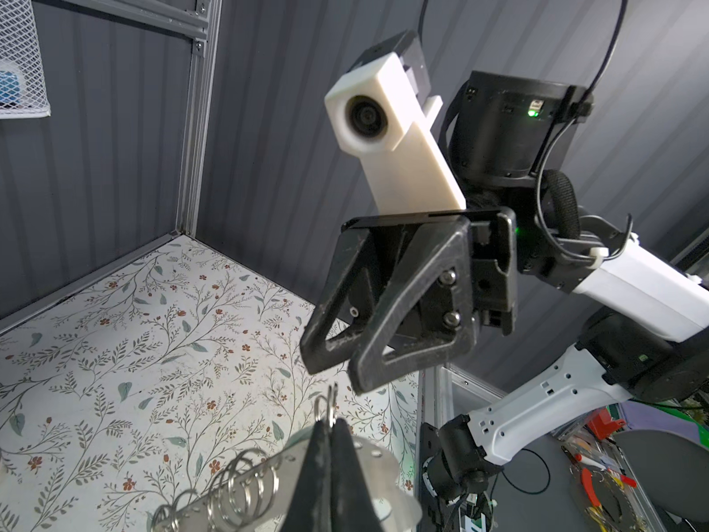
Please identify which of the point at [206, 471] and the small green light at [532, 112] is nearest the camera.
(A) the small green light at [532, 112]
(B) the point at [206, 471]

(A) the small green light at [532, 112]

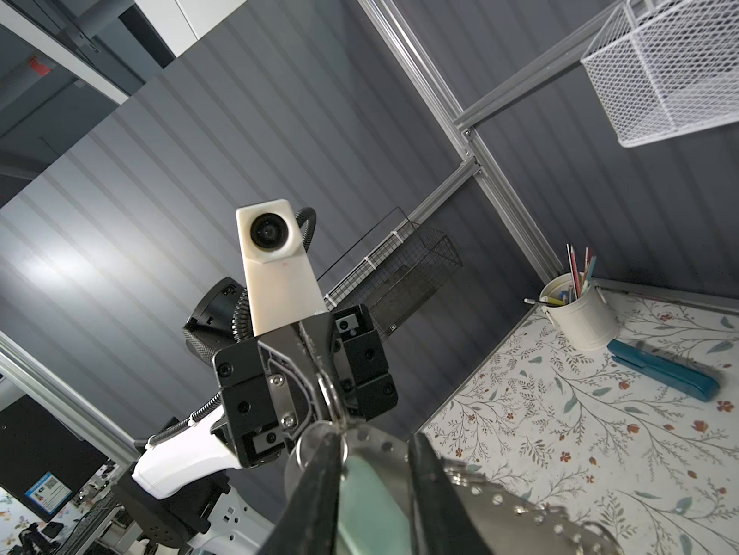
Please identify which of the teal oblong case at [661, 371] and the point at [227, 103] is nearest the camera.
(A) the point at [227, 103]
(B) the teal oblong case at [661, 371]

(B) the teal oblong case at [661, 371]

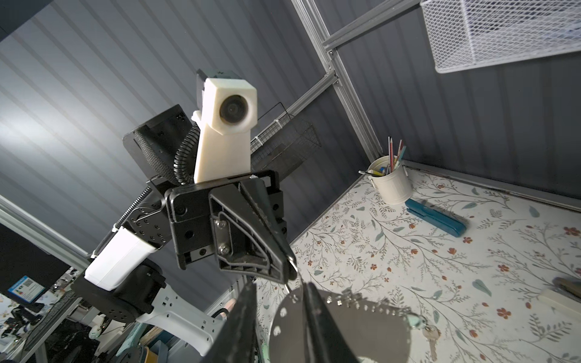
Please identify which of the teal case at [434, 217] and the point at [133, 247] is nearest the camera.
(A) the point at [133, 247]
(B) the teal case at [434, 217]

(A) the point at [133, 247]

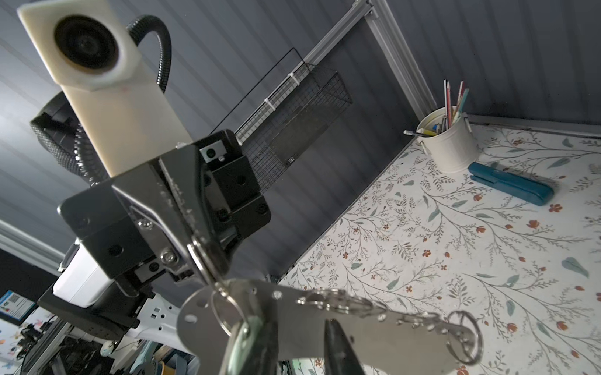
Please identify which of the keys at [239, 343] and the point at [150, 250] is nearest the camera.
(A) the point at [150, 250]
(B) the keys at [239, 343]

(B) the keys at [239, 343]

